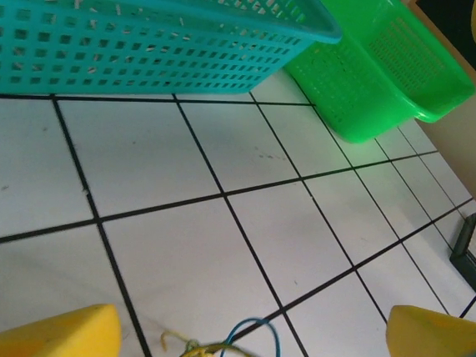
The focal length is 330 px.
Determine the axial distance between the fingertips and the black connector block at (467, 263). Estimated 25.4 cm.
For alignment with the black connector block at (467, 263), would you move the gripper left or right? Looks like right.
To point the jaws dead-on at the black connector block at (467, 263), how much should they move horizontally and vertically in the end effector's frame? The gripper should go 26.3 cm to the right and 17.1 cm down.
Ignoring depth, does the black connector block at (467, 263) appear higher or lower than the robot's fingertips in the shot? The black connector block at (467, 263) is higher in the shot.
